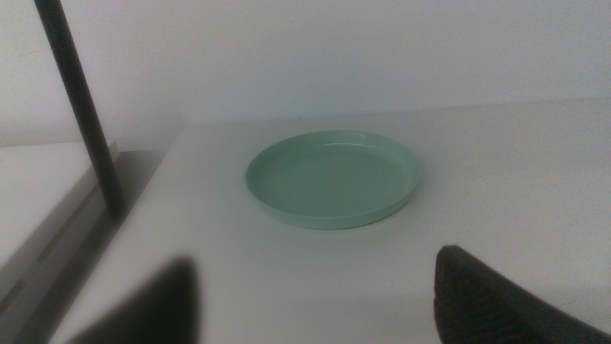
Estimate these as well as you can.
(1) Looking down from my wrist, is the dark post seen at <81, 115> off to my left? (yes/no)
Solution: yes
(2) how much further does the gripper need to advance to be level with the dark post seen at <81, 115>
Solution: 11.5 inches
